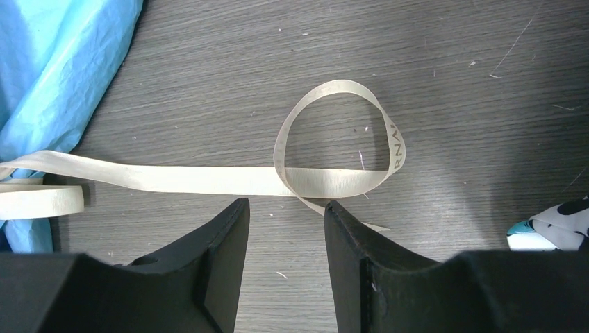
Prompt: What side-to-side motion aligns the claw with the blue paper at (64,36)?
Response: Left 0.176 m.

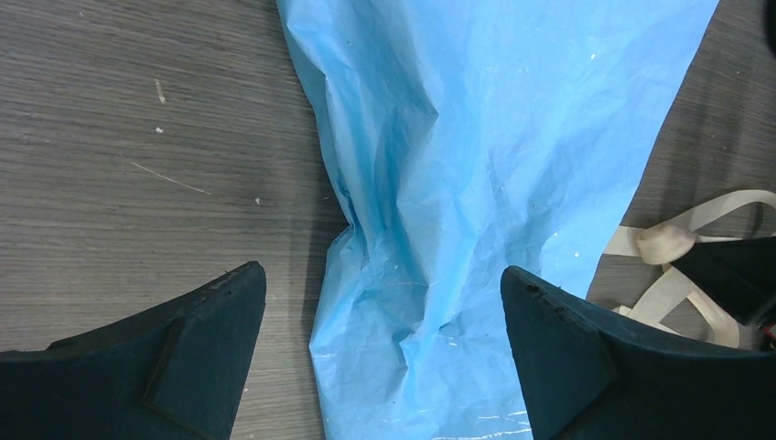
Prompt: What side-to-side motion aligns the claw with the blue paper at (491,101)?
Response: Right 0.050 m.

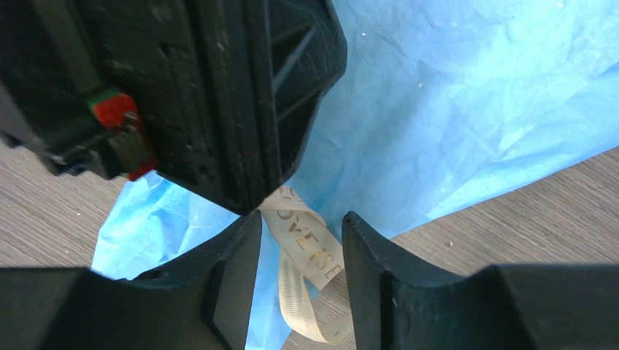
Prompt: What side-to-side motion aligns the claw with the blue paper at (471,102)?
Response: Right 0.069 m.

